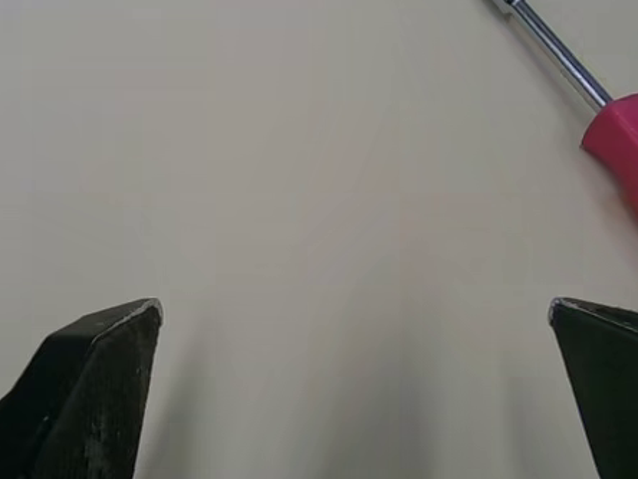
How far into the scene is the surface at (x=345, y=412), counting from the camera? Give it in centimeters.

12.8 centimeters.

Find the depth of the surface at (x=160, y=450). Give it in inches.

4.8 inches.

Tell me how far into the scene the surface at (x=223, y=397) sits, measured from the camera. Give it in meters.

0.128 meters.

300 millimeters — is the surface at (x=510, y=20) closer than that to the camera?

Yes.

